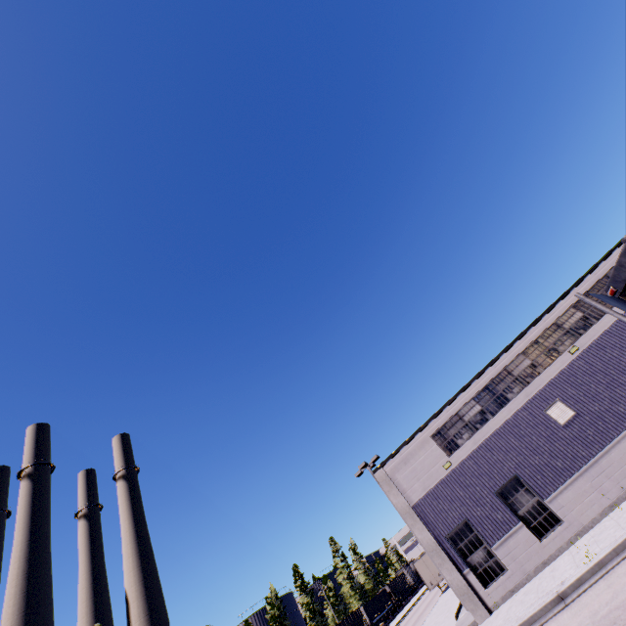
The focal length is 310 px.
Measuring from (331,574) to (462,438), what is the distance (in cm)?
8194

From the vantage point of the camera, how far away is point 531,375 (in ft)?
58.5

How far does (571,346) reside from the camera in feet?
56.9

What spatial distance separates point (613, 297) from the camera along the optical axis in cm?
296

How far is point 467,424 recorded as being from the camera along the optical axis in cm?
1841

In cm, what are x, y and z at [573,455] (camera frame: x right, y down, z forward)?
(1290, 704, 1548)

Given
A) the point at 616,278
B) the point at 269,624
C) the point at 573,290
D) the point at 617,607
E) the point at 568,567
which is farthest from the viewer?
the point at 269,624

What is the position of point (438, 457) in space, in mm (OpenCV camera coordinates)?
(7341, 8427, 18281)

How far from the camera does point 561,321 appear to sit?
18.2 meters

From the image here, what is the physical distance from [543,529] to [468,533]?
11.3 feet

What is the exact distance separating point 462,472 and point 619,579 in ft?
26.8

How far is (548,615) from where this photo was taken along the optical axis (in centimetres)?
1064

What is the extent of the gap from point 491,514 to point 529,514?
1691 millimetres

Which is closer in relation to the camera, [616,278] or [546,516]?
[616,278]

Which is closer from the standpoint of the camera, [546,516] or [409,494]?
[546,516]

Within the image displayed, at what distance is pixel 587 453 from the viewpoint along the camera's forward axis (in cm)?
1527

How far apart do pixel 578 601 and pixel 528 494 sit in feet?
20.1

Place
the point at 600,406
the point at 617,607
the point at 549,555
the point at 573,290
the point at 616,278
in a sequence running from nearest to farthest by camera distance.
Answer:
the point at 616,278 < the point at 617,607 < the point at 549,555 < the point at 600,406 < the point at 573,290

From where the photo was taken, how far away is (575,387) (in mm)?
16531

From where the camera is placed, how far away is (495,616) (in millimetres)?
13852

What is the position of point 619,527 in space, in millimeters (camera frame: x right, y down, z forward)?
(11557, 8092, 11797)

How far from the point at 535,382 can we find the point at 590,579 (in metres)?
9.10

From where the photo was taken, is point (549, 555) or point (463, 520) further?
point (463, 520)
